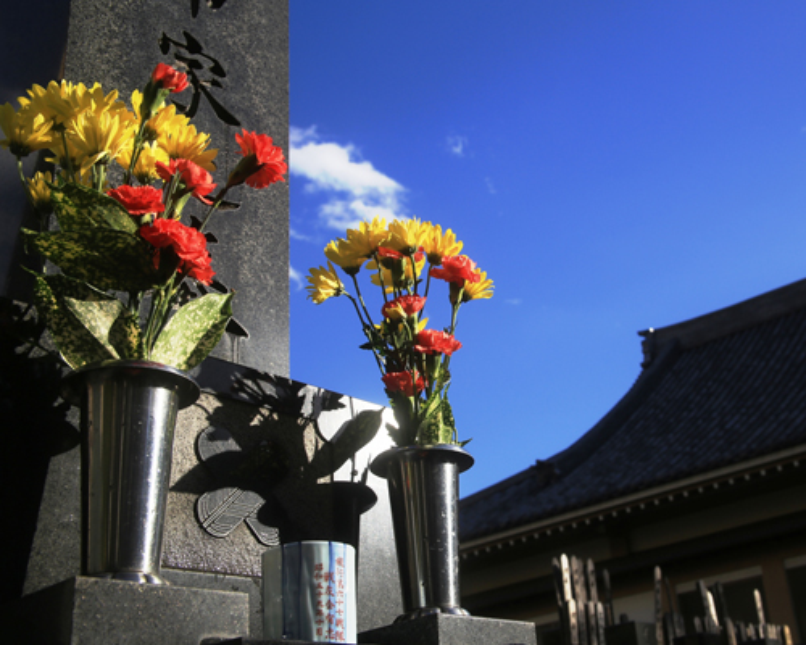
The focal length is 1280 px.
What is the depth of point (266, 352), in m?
1.571
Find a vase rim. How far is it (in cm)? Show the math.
Location: (134, 366)
Edges: (65, 376), (194, 379)
Apparent size = sqrt((194 - 65)^2 + (379 - 376)^2) = 129 px
Physical size: about 11.4 cm
Depth = focal length * physical size / apparent size = 1280 * 11.4 / 129 = 113.1 cm
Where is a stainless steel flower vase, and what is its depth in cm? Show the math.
Location: (126, 461)
Edges: (120, 579), (131, 362)
Apparent size = sqrt((131 - 120)^2 + (579 - 362)^2) = 217 px
Physical size: about 18.4 cm
Depth = focal length * physical size / apparent size = 1280 * 18.4 / 217 = 108.5 cm
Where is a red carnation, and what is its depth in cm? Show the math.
Location: (181, 247)
Edges: (153, 223), (213, 274)
Apparent size = sqrt((213 - 153)^2 + (274 - 223)^2) = 79 px
Physical size: about 7.0 cm
Depth = focal length * physical size / apparent size = 1280 * 7.0 / 79 = 113.4 cm
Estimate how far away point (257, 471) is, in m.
1.344
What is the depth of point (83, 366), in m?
1.103
